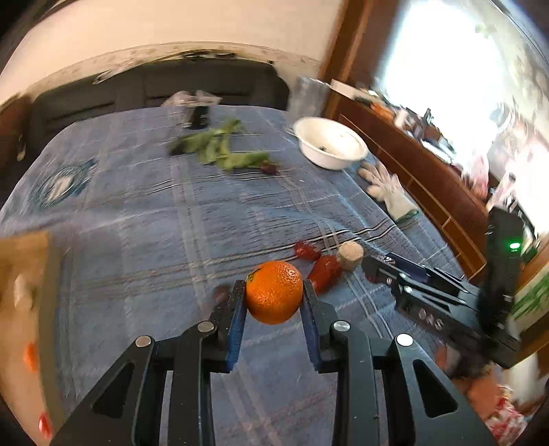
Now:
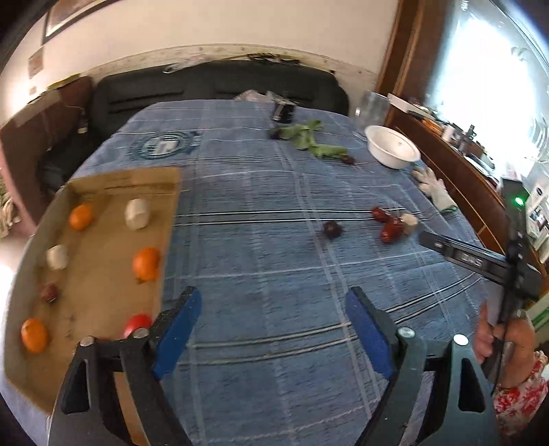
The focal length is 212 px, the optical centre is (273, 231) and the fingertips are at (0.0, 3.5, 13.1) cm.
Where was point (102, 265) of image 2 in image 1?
out of view
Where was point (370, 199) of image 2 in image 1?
[292, 228]
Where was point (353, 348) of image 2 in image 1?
out of view
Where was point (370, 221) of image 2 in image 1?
[292, 261]
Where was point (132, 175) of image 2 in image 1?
[16, 244]
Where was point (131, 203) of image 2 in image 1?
[17, 282]
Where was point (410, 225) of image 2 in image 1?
[351, 260]
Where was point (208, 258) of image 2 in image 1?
[82, 350]
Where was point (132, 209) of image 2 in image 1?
[18, 290]
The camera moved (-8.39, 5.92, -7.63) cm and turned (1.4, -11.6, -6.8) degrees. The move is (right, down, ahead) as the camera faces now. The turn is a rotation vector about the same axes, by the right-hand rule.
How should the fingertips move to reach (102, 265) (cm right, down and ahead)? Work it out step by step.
Match in image 1: out of view, so can't triangulate
Estimated depth ≈ 17.1 cm
Right of the camera ≈ -18.5 cm
Down from the camera ≈ 3.7 cm
Offset = (right, down, depth) − fingertips = (-18.5, 3.7, 17.1) − (0.0, 3.5, 13.1) = (-18.5, 0.2, 4.0) cm
Between the fingers? no
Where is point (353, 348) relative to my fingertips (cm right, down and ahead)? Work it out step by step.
Match in image 1: out of view, so can't triangulate
Estimated depth ≈ 16.7 cm
Right of the camera ≈ 7.6 cm
Down from the camera ≈ 11.1 cm
Offset = (right, down, depth) − fingertips = (7.6, 11.1, 16.7) − (0.0, 3.5, 13.1) = (7.6, 7.6, 3.6) cm
Between the fingers? no
